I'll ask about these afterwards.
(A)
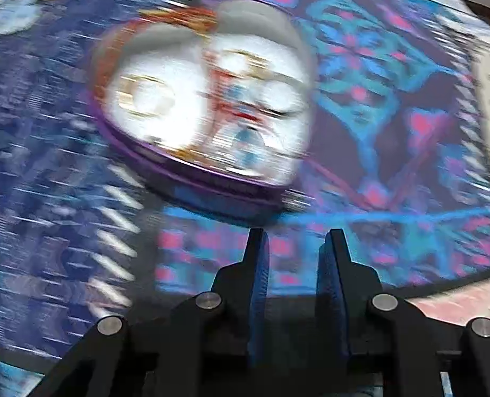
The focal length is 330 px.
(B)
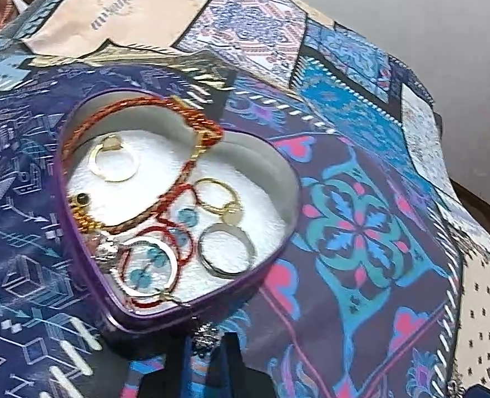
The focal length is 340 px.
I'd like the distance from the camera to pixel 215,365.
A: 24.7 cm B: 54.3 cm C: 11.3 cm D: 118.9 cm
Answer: C
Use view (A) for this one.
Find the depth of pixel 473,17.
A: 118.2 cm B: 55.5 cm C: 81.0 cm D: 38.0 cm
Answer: D
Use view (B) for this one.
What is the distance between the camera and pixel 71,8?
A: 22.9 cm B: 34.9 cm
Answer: B
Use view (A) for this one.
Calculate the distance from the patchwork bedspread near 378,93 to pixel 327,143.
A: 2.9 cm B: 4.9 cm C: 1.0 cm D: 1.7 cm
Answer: B
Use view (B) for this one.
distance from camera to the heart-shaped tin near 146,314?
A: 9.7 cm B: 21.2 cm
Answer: A
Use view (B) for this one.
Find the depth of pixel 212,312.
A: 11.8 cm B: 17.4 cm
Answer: A
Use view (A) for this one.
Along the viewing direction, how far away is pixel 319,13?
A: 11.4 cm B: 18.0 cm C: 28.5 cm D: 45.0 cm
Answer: B
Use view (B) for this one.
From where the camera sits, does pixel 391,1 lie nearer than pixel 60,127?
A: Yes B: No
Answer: B
